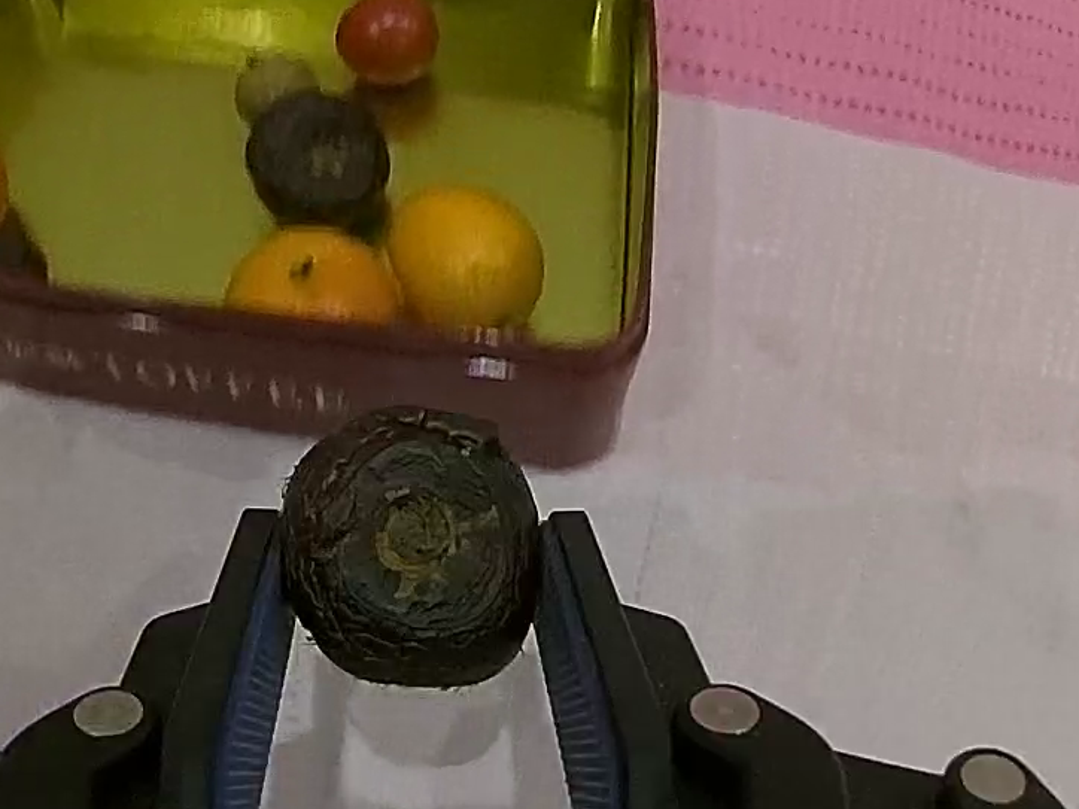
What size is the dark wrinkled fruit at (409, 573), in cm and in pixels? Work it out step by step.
True size ~ 3.5 cm
Edge pixels: (409, 408), (409, 684)
Apparent size = 684 - 408 = 276 px
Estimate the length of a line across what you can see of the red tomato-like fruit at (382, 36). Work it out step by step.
True size ~ 3.1 cm
Edge pixels: (336, 36), (438, 36)
Apparent size = 438 - 336 = 102 px
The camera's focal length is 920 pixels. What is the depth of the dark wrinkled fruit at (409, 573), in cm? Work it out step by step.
Depth = focal length * true size / apparent size = 920 * 3.5 / 276 = 11.7 cm
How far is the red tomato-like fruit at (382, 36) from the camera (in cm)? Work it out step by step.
Depth = focal length * true size / apparent size = 920 * 3.1 / 102 = 28.0 cm
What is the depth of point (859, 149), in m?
0.27
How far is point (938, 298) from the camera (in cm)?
23.4
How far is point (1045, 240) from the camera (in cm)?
24.5
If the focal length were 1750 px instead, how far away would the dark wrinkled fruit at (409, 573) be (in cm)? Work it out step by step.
Depth = focal length * true size / apparent size = 1750 * 3.5 / 276 = 22.2 cm
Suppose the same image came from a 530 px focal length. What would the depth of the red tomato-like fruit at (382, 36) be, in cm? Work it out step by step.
Depth = focal length * true size / apparent size = 530 * 3.1 / 102 = 16.1 cm
